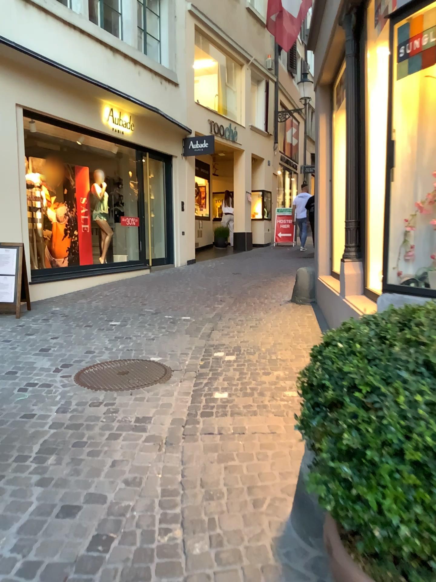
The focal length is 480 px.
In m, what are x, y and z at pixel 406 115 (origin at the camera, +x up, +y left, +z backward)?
(0.62, -0.70, -1.79)

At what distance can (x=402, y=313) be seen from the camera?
1.16m

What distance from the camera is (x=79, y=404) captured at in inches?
122

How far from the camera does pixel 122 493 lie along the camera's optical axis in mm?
2127

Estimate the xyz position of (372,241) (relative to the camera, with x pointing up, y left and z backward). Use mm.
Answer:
(333, -1186, -3693)

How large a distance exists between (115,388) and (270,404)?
1094 mm

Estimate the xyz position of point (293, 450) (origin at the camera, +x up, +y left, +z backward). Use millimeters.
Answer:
(-847, -388, -2477)

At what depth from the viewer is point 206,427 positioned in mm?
2783

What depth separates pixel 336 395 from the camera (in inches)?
37.4

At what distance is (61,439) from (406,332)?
214cm

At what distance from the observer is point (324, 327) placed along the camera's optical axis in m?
4.90

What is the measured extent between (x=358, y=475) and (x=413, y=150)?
1.34 m

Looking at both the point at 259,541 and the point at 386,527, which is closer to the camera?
the point at 386,527

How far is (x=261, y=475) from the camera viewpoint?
226 centimetres

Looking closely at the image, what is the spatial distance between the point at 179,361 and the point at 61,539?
2216mm

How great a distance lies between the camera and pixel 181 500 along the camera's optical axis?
2086 mm

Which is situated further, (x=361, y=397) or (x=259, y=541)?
(x=259, y=541)

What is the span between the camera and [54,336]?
15.2 ft

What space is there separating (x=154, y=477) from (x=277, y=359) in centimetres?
190

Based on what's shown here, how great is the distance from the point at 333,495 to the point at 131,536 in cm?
125
